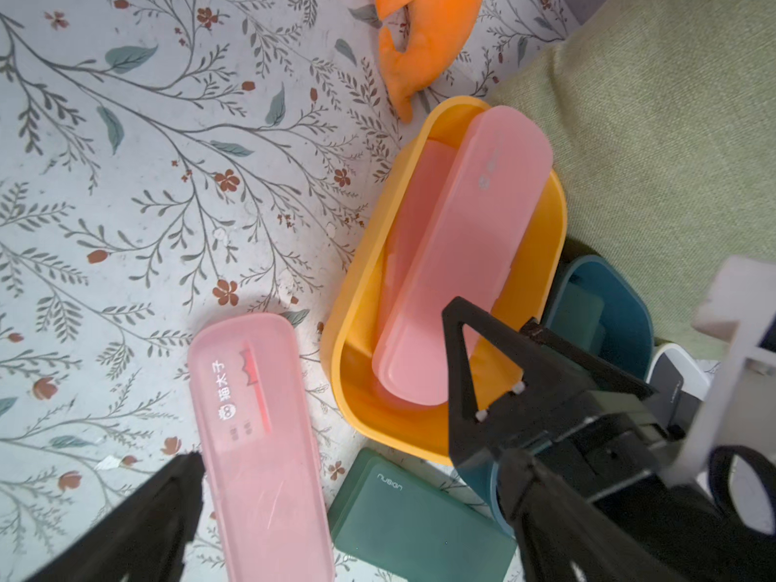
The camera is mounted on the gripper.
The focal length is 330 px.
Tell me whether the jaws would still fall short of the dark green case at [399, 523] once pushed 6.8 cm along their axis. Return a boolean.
True
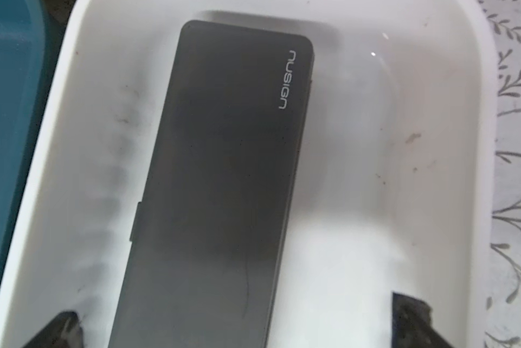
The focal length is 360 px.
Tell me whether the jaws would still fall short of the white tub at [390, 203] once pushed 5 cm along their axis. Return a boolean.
True
